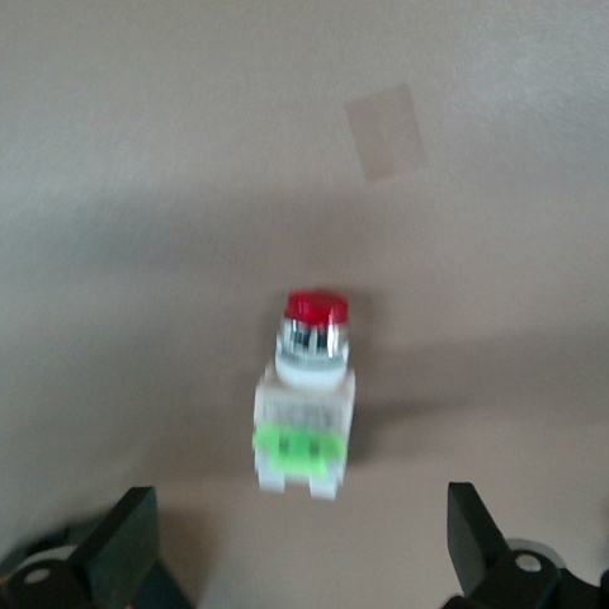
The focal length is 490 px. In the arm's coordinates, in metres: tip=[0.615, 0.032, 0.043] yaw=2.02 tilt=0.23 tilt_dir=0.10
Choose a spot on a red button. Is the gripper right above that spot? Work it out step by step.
Red button: pixel (305, 405)
Where the gripper would land: (316, 442)
Gap right in the picture ≈ -0.004 m
Gap up in the picture ≈ 0.015 m
Picture right, in the arm's axes = (cos(yaw), sin(yaw)) = (cos(2.02), sin(2.02)) = (-0.434, 0.901)
Picture up, in the arm's axes = (-sin(yaw), cos(yaw)) = (-0.901, -0.434)
Move = gap right × picture right + gap up × picture up = -0.004 × (-0.434, 0.901) + 0.015 × (-0.901, -0.434) = (-0.012, -0.010) m
New position = tip + move = (0.615, 0.032) + (-0.012, -0.010) = (0.603, 0.022) m
Distance to move = √((-0.012)² + (-0.010)²) = 0.016 m
Lined up (within 0.02 m)? 0.016 < 0.02, so yes
